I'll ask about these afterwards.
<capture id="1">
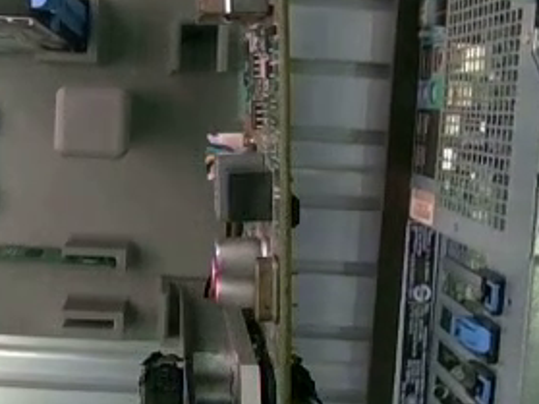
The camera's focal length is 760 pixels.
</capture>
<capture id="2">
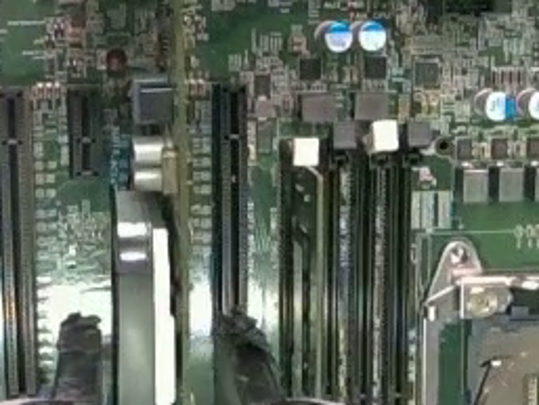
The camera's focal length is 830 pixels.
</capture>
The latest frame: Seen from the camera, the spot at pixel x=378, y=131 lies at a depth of 228 mm.
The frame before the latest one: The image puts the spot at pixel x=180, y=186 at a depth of 445 mm.
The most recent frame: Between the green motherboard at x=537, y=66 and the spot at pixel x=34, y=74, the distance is 144 mm.
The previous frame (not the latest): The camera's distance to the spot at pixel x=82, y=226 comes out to 441 mm.
